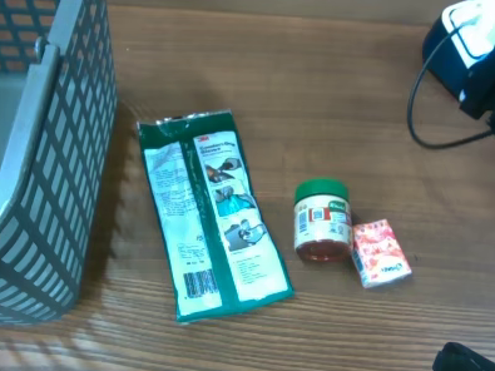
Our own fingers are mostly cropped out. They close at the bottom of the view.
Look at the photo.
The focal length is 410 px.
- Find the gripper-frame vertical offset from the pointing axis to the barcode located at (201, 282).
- Down 0.196 meters
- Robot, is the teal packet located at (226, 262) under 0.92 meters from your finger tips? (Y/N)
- Y
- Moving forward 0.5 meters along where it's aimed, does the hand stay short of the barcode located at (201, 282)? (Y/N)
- N
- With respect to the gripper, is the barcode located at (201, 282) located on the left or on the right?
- Left
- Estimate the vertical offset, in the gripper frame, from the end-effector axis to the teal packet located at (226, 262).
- Down 0.182 meters
